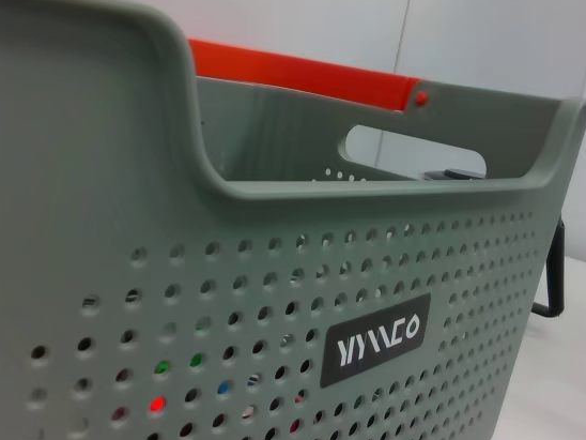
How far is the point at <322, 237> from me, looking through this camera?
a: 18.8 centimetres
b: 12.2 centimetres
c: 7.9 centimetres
a
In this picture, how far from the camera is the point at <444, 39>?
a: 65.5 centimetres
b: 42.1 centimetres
a
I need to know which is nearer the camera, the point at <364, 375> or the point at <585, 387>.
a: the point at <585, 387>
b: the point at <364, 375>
b
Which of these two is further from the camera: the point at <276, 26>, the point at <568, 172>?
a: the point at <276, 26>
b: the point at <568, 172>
a
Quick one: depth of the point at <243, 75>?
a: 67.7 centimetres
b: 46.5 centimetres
b
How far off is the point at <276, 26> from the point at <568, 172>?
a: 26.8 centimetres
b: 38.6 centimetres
a
